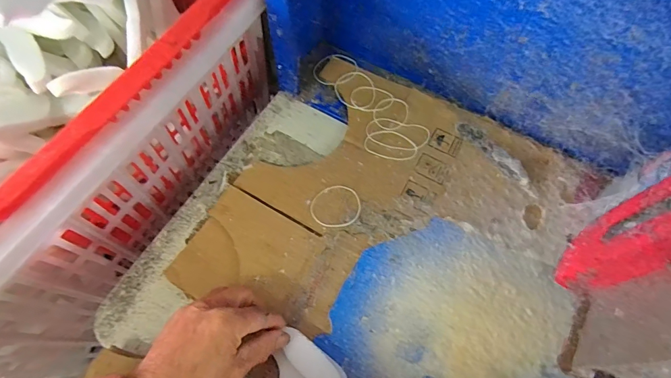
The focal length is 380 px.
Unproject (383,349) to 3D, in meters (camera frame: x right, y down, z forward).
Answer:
(0.047, 0.159, 0.380)

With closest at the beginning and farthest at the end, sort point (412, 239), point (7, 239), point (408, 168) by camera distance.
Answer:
point (7, 239) < point (412, 239) < point (408, 168)

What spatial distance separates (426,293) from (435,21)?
31.2 cm

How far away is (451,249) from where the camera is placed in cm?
42.7

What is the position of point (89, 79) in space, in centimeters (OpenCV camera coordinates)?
(-23.5, -10.4, 36.6)

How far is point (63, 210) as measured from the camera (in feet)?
1.085

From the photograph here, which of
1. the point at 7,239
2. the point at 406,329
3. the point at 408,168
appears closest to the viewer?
the point at 7,239

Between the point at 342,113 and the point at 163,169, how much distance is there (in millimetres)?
242

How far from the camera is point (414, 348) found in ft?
1.243

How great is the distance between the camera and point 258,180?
0.461 meters

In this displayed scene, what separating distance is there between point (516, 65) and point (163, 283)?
1.521ft

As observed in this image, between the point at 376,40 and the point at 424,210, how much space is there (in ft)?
0.788

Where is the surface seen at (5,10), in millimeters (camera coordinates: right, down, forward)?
(-269, -145, 312)

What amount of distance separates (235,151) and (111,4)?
8.07 inches

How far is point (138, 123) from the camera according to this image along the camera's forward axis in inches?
14.42

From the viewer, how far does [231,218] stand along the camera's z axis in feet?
1.416

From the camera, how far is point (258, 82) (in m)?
0.601

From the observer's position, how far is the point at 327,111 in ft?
1.705

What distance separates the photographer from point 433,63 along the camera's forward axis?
49.7 centimetres

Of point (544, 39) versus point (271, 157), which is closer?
point (544, 39)

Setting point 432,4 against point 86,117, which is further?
point 432,4

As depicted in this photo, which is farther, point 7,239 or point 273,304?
point 273,304

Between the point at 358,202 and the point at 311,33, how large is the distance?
0.837 ft
